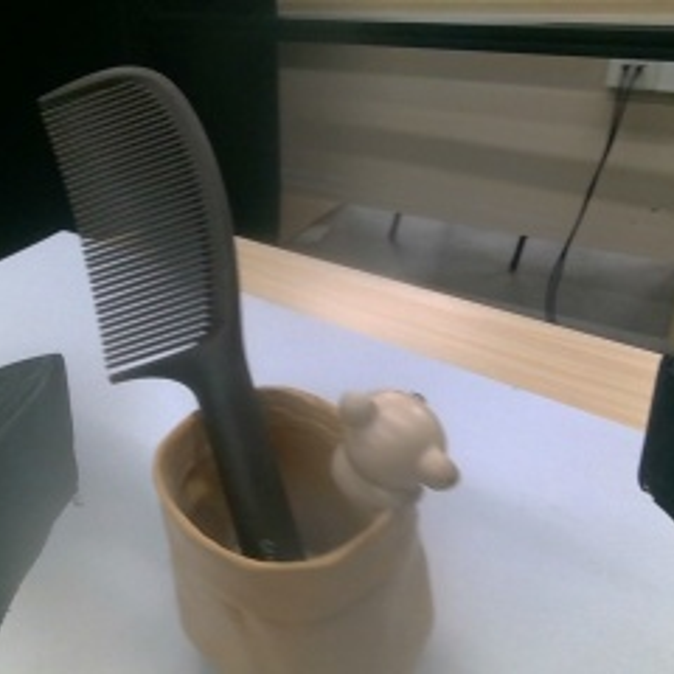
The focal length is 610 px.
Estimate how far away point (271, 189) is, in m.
1.317
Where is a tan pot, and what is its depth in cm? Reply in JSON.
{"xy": [327, 613], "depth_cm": 15.4}
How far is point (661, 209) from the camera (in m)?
1.249
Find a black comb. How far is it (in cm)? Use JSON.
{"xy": [139, 172], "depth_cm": 20.0}
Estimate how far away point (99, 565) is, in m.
0.241
